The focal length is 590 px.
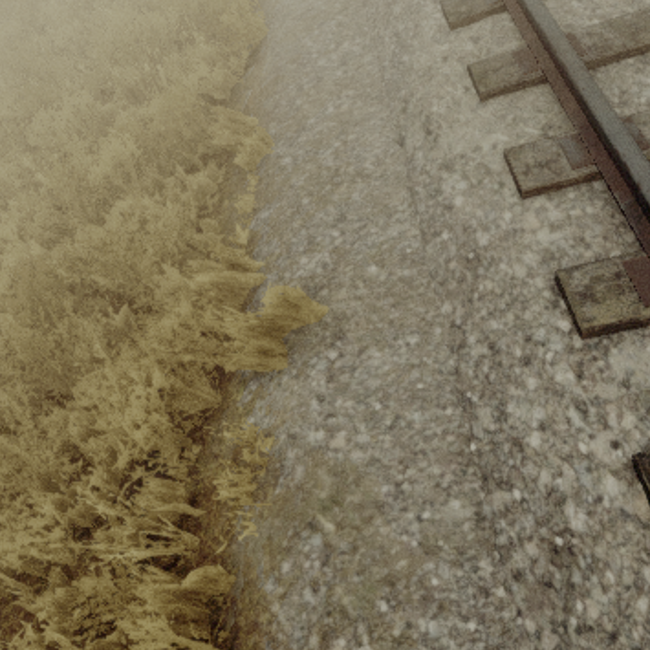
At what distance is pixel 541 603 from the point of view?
2.13 m

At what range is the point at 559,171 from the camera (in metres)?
3.44

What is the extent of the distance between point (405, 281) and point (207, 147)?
137 inches

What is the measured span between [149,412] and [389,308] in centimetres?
162

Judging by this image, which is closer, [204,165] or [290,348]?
[290,348]

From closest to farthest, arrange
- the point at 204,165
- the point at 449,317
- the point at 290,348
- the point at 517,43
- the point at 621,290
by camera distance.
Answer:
the point at 621,290 → the point at 449,317 → the point at 290,348 → the point at 517,43 → the point at 204,165

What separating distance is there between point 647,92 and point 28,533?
444 centimetres

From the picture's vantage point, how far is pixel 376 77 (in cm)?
505

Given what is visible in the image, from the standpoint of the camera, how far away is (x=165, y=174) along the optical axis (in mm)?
5938

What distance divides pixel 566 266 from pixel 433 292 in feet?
2.28

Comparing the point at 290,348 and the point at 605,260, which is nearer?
the point at 605,260

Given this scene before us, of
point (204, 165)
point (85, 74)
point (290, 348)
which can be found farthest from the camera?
point (85, 74)

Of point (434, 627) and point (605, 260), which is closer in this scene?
point (434, 627)

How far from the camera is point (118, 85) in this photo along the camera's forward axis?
7.02 metres

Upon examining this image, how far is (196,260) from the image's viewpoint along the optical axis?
469 centimetres

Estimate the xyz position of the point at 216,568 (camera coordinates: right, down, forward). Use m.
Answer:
(-0.55, 1.24, 2.81)

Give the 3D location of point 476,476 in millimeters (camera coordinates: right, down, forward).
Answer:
(678, 694, 2591)

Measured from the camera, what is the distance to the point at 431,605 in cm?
227

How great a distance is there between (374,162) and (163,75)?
3.64 meters

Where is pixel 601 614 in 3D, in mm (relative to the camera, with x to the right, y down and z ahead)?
(979, 1032, 1998)

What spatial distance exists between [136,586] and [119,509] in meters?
0.55

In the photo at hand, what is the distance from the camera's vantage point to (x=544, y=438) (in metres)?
2.50

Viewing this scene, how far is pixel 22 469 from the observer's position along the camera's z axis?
3581mm
